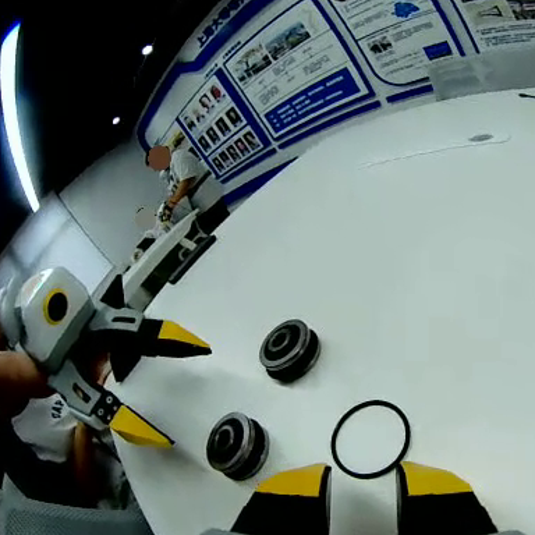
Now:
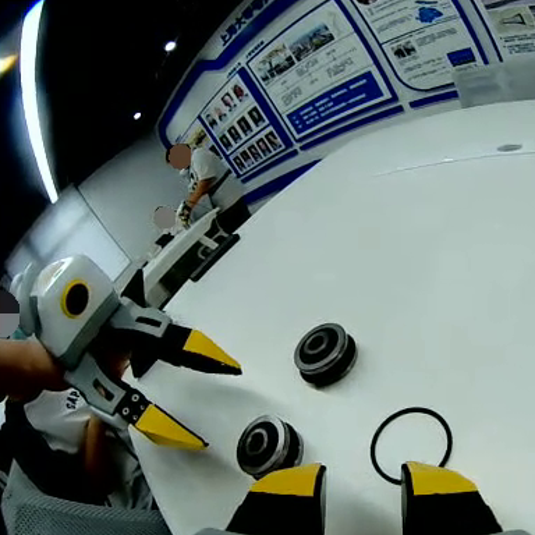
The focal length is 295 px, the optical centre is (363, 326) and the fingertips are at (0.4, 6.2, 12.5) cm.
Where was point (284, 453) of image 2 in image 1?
[249, 448]
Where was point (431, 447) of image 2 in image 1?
[389, 440]
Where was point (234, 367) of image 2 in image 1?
[206, 350]
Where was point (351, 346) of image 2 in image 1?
[314, 341]
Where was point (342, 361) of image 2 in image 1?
[304, 357]
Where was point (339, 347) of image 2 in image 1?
[301, 343]
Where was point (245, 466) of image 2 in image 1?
[214, 462]
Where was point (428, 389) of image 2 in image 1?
[394, 383]
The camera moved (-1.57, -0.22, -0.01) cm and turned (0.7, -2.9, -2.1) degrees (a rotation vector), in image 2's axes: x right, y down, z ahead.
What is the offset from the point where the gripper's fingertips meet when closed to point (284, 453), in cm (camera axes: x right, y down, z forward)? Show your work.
Match in image 1: (249, 448)
Lens distortion: too large to triangulate
Estimated depth ≈ 15.4 cm
Right of the camera ≈ -4.5 cm
Down from the camera ≈ 7.3 cm
From the fingertips = (right, down, depth) − fingertips = (-4.5, 7.3, 15.4) − (0.4, 6.2, 12.5) = (-4.9, 1.1, 2.9) cm
Would the fingertips close on that exact spot? no
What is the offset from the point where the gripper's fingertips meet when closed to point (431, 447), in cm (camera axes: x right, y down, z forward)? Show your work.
Match in image 1: (389, 440)
Lens distortion: too large to triangulate
Estimated depth ≈ 13.6 cm
Right of the camera ≈ 3.4 cm
Down from the camera ≈ 6.1 cm
From the fingertips = (right, down, depth) − fingertips = (3.4, 6.1, 13.6) − (0.4, 6.2, 12.5) = (3.0, -0.1, 1.1) cm
Would the fingertips close on that exact spot? maybe
